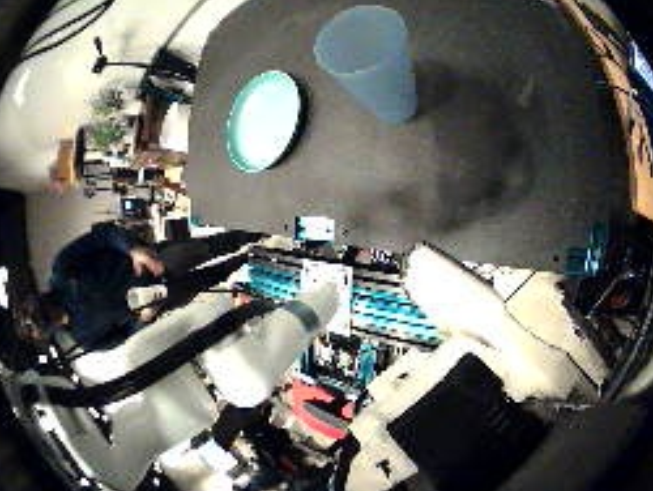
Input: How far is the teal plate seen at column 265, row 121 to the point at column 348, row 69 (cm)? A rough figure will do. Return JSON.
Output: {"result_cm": 30}
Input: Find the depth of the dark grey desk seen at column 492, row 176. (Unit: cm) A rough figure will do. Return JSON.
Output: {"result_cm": 23}
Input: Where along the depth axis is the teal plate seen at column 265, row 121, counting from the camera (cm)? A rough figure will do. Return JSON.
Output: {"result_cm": 43}
